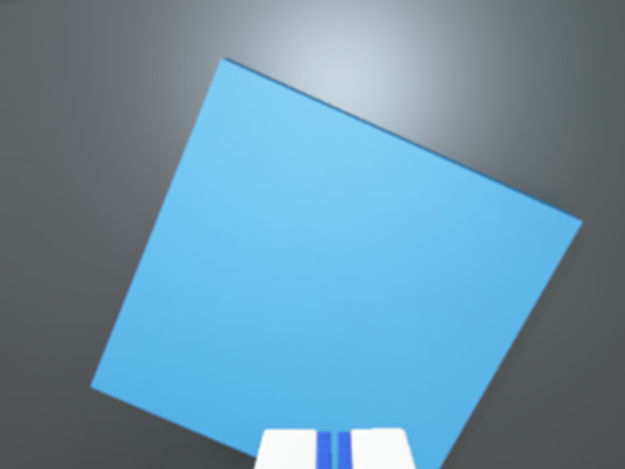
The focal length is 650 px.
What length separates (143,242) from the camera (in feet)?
0.590

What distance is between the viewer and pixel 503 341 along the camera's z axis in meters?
0.173

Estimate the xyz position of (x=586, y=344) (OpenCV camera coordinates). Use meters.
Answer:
(0.075, 0.030, 0.182)

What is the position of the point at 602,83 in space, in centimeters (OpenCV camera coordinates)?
(7.2, -3.8, 16.2)

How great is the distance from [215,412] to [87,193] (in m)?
0.070

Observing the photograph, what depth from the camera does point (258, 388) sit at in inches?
7.11

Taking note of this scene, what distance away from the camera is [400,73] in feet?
0.537

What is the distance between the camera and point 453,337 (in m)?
0.174

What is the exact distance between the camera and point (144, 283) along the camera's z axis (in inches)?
6.83

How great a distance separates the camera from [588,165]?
168 mm

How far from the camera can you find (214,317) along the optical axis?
0.575ft
